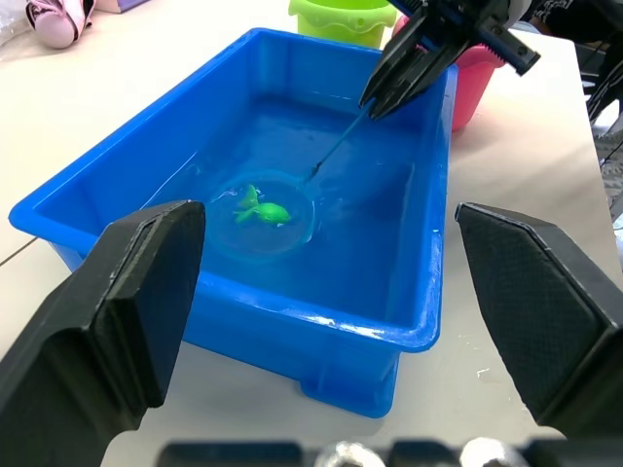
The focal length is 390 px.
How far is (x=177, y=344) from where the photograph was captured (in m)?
0.08

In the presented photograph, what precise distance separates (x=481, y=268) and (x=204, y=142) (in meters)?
0.25

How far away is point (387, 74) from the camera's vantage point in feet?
0.80

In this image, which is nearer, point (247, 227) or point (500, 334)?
point (500, 334)

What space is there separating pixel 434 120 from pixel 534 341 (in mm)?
192

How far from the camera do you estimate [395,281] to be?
0.21 m

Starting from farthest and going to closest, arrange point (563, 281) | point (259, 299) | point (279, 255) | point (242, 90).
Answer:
1. point (242, 90)
2. point (279, 255)
3. point (259, 299)
4. point (563, 281)

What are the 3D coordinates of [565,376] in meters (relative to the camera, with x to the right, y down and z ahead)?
(0.042, 0.023, 0.060)

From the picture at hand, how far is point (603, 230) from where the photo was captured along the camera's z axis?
0.950 ft

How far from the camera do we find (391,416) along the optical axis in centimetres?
17.5

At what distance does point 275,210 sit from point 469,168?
7.33 inches

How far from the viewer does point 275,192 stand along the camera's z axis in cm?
26.3

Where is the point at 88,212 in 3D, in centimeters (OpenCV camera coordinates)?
(-11.4, -1.0, 19.6)

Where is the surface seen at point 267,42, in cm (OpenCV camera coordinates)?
(-3.6, -17.0, 33.6)

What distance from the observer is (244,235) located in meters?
0.24

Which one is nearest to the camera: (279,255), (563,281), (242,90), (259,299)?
(563,281)

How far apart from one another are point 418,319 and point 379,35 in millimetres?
336

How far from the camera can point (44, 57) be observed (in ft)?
1.44

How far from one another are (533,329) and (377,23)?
36.5 centimetres

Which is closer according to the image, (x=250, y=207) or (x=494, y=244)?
(x=494, y=244)

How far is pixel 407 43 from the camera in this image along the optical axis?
0.761 ft

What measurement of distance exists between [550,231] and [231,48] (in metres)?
0.30

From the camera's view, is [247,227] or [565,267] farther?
[247,227]
